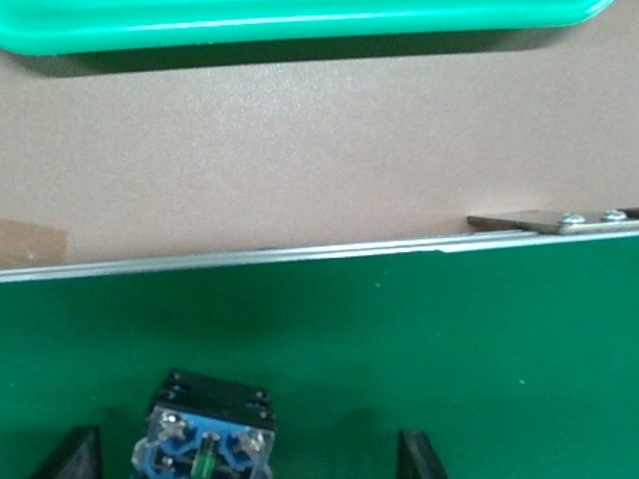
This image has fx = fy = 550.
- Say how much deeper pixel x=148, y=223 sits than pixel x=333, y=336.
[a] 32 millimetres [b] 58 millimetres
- [b] 58 millimetres
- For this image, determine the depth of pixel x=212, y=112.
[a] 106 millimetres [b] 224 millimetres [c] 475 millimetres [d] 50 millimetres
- [b] 224 millimetres
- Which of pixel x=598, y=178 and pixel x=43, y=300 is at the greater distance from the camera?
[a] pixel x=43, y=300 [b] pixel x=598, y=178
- [b] pixel x=598, y=178
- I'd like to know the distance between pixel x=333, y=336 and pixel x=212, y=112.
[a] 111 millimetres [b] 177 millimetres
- [a] 111 millimetres
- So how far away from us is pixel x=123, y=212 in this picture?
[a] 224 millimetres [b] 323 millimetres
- [a] 224 millimetres
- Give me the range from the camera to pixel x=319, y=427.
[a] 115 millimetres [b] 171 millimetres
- [b] 171 millimetres
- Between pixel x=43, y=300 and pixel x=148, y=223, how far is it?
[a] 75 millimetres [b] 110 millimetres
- [a] 75 millimetres
